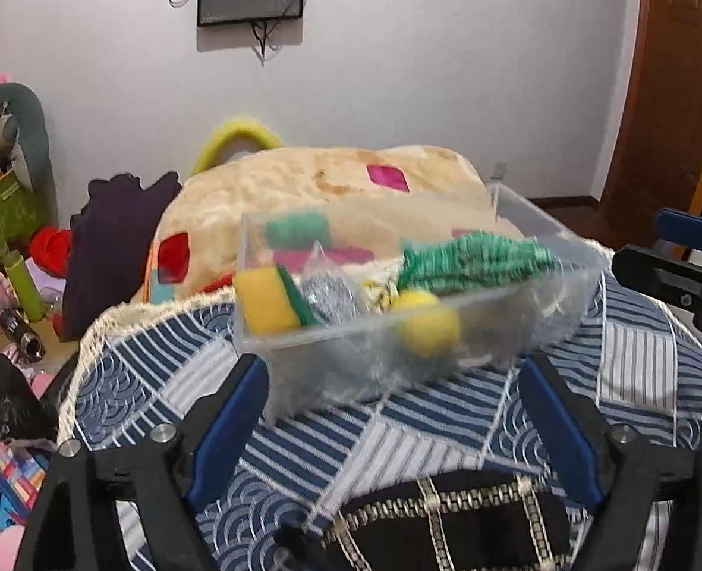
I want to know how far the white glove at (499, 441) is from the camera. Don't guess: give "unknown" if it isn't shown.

unknown

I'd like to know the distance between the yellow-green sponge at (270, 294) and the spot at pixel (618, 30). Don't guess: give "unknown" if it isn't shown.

97.4 inches

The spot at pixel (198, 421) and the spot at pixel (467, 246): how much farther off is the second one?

6.0 inches

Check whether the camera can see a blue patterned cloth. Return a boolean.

true

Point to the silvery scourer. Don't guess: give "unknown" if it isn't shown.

(332, 297)

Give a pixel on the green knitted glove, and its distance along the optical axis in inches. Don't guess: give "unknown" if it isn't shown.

(472, 261), 8.9 inches

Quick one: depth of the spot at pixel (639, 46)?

50.9 inches

